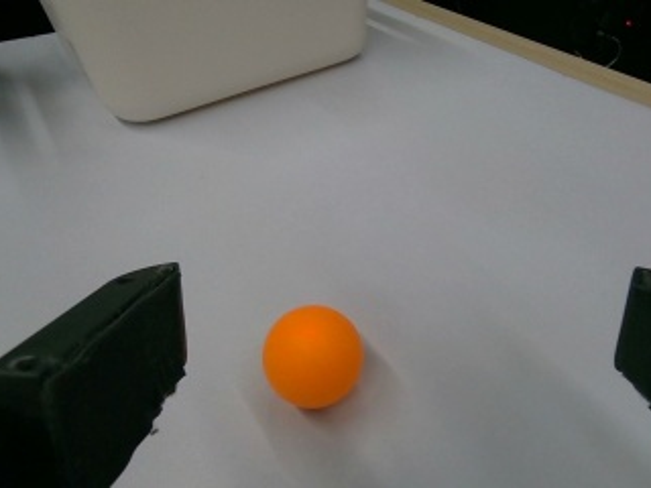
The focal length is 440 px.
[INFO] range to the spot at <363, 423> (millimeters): 176
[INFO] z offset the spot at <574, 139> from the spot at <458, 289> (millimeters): 95
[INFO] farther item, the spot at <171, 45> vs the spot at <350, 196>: spot at <171, 45>
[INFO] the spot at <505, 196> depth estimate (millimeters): 269
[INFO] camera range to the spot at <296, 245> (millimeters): 249
